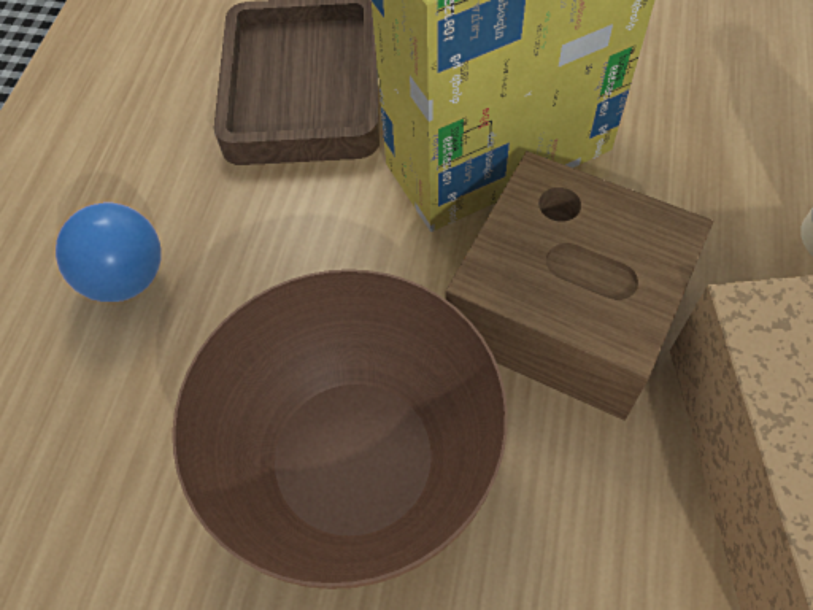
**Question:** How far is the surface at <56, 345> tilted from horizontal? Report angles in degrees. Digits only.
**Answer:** 0

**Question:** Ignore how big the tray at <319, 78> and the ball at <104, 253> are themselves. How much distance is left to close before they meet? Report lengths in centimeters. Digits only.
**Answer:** 6.7

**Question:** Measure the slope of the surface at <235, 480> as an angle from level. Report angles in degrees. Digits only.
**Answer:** 53

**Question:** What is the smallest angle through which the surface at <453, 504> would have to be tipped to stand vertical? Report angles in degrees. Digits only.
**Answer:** 35

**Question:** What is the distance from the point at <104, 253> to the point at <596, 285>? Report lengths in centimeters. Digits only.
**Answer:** 23.7

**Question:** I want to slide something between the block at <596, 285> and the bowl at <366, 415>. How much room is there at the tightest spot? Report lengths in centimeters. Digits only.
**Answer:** 0.9

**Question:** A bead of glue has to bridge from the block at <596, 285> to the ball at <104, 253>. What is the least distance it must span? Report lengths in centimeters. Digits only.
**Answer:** 15.2

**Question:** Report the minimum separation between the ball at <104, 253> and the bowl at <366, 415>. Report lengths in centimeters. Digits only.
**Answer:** 7.4

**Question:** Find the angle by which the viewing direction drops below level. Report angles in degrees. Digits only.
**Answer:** 61

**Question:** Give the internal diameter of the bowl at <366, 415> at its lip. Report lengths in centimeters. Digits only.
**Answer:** 13.5

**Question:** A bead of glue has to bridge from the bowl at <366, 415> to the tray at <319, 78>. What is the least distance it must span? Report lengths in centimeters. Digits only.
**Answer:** 11.9

